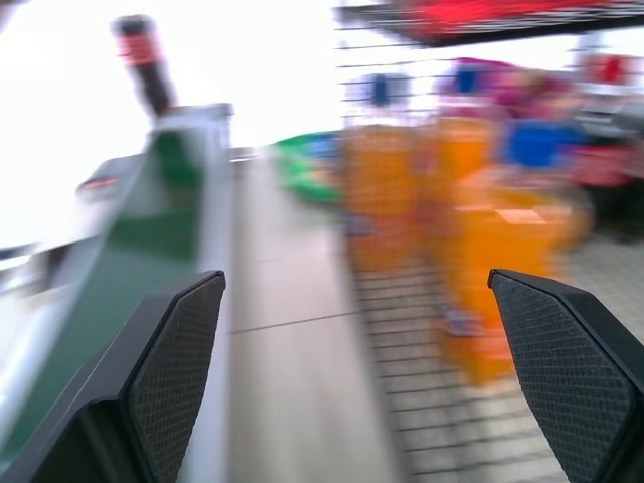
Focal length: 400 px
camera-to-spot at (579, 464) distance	0.068 m
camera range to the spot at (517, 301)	0.092 m
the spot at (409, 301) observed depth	0.324 m
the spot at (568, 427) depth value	0.072 m
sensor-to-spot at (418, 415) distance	0.243 m
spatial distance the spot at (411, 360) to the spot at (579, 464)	0.213 m
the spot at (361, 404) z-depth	0.251 m
